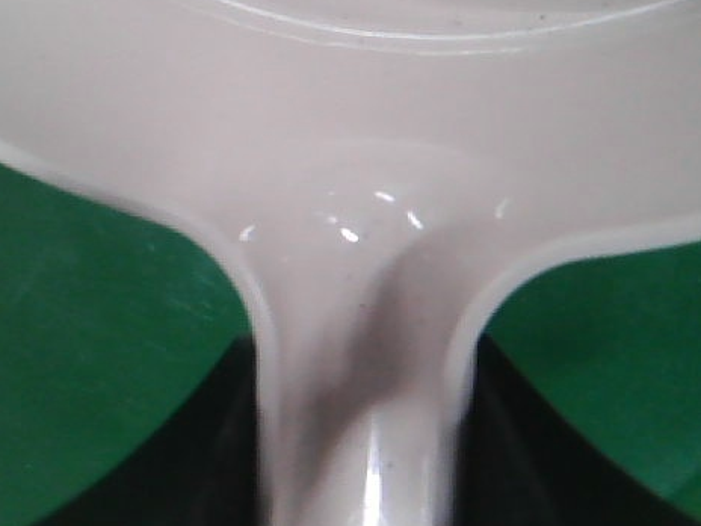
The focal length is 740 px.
> Find out if the surface at (x=407, y=256) is farther than 200 mm from the camera
Answer in JSON.
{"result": false}
> Which sits in front relative to the camera, the surface at (x=620, y=153) or the surface at (x=623, y=348)? Answer in JSON.
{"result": "surface at (x=620, y=153)"}
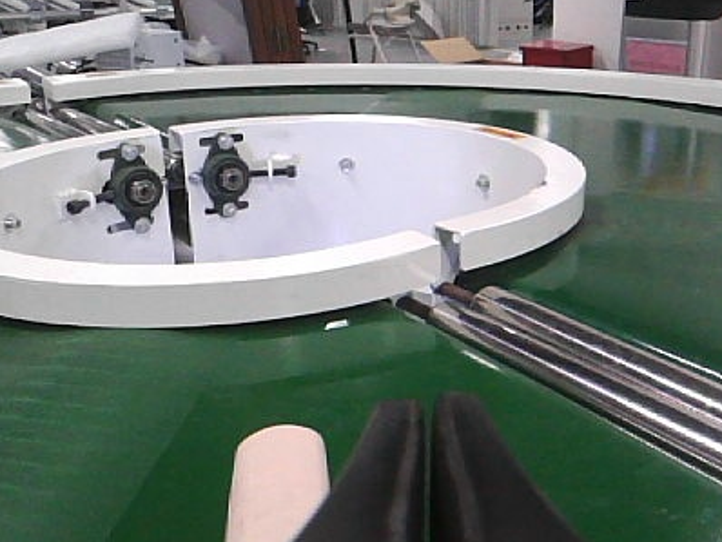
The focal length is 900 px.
> Find out if the surface at (x=624, y=501) is farther than 300 mm from the camera
Answer in JSON.
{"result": true}
> Which sits in front relative to the camera, the surface at (x=160, y=368) or the surface at (x=320, y=133)? Answer in JSON.
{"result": "surface at (x=160, y=368)"}
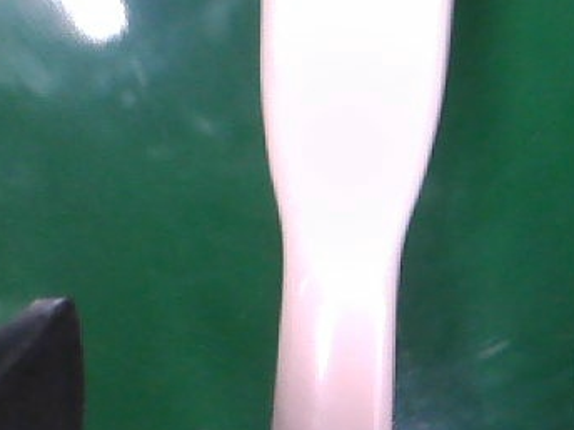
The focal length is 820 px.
> Find out if the surface at (x=448, y=304) is farther than 200 mm from the camera
Answer in JSON.
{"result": true}
> Which sits in front relative to the camera, the surface at (x=294, y=427) or the surface at (x=157, y=424)? Answer in JSON.
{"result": "surface at (x=294, y=427)"}
